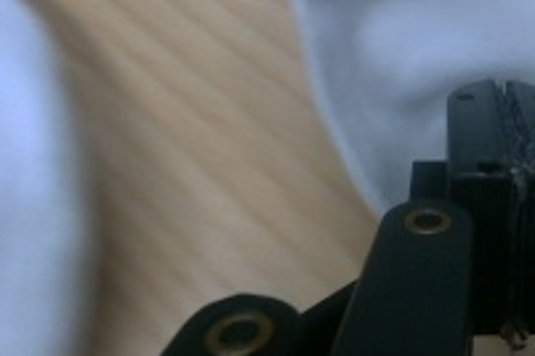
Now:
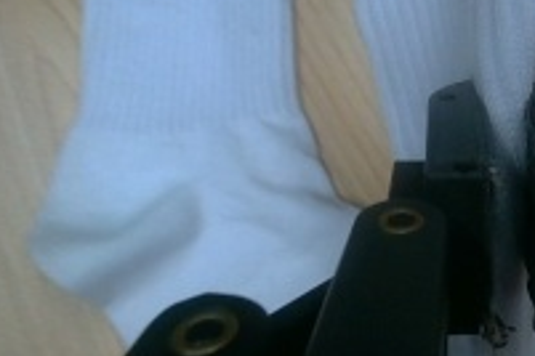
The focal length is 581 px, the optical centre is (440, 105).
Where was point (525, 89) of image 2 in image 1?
moved
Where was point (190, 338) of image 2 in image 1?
on the gripper
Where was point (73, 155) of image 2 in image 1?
out of view
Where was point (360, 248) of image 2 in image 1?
on the gripper
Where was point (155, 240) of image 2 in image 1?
out of view
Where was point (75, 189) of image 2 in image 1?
out of view
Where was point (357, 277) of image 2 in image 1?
on the gripper
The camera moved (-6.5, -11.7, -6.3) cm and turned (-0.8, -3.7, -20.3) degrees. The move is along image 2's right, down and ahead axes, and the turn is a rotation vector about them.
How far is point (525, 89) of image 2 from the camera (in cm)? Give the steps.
Same point in image 1: it moved, so can't triangulate
Depth by eye ≈ 9.4 cm
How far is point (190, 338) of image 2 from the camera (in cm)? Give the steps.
Same point in image 1: it moves with the camera, so can't triangulate
Depth by eye ≈ 5.8 cm
